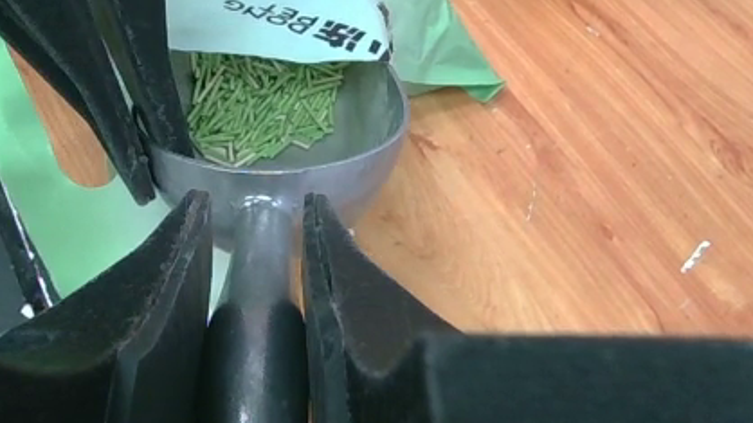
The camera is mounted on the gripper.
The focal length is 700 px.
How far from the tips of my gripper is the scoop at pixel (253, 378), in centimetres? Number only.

5

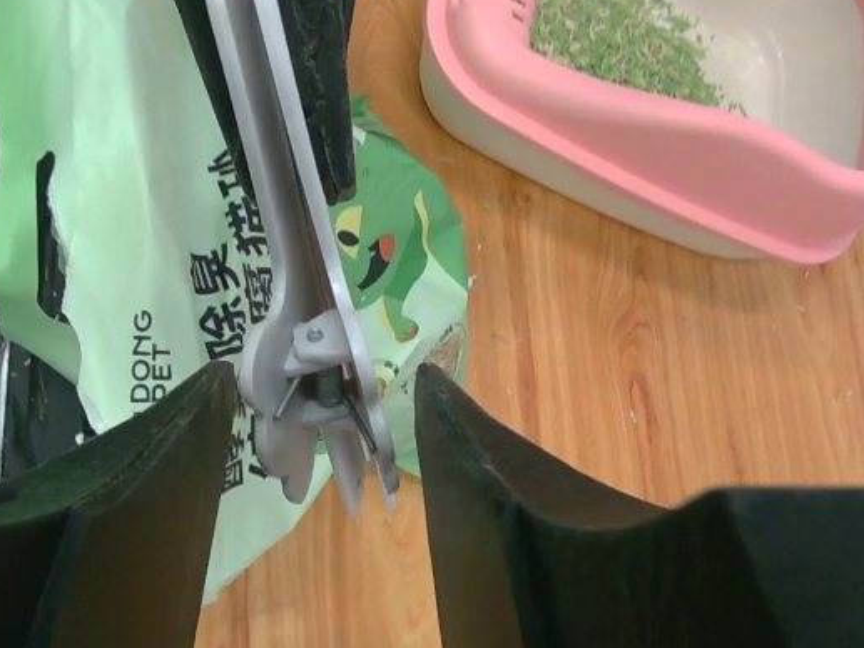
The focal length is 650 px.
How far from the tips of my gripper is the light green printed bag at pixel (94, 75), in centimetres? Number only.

16

